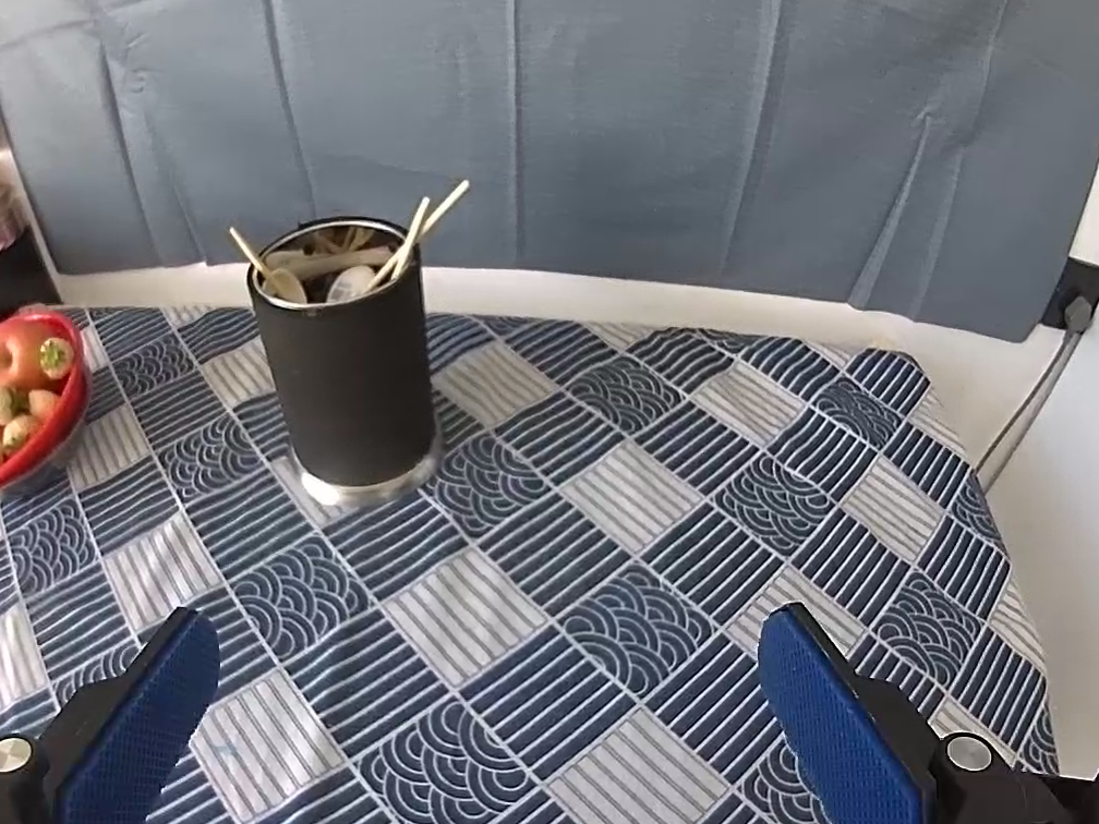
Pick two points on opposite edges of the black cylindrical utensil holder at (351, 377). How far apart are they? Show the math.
Actual span ≈ 9.8 cm
Edges: (276, 391), (430, 373)
Span in the image = √((430 − 276)² + (391 − 373)²) = 155 px
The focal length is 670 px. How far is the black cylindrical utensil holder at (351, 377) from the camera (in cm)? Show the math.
Distance from the camera = focal length × actual span ÷ span in the image = 670 × 9.8 ÷ 155 = 42.4 cm
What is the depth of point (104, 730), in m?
0.07
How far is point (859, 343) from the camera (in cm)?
61.1
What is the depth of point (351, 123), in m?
0.54
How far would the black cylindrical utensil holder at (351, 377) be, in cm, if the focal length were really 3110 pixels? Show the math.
Distance from the camera = focal length × actual span ÷ span in the image = 3110 × 9.8 ÷ 155 = 196.6 cm
